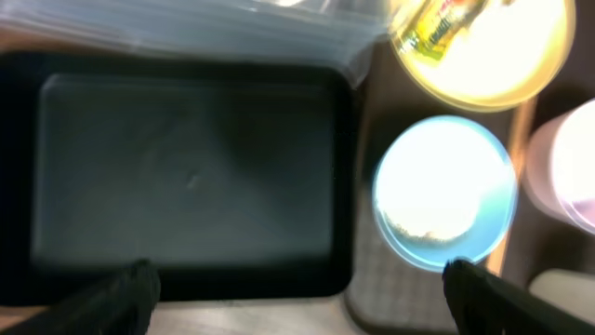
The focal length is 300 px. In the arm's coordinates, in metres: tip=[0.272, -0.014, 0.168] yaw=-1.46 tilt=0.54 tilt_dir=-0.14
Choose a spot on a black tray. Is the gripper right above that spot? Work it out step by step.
Black tray: at (187, 156)
Spot straight below the gripper: (270, 218)
Error right in the picture: about -0.072 m
Error up in the picture: about 0.053 m
Picture right, in the arm's axes = (cos(yaw), sin(yaw)) = (cos(-1.46), sin(-1.46)) = (0.111, -0.994)
Picture up, in the arm's axes = (-sin(yaw), cos(yaw)) = (0.994, 0.111)
Move = error right * picture right + error up * picture up = -0.072 * (0.111, -0.994) + 0.053 * (0.994, 0.111) = (0.045, 0.077) m
Target = tip + move = (0.272, -0.014) + (0.045, 0.077) = (0.317, 0.063) m
Distance to move = sqrt(0.045^2 + 0.077^2) = 0.089 m
Lined up (within 0.02 m)? 0.089 >= 0.02, so no
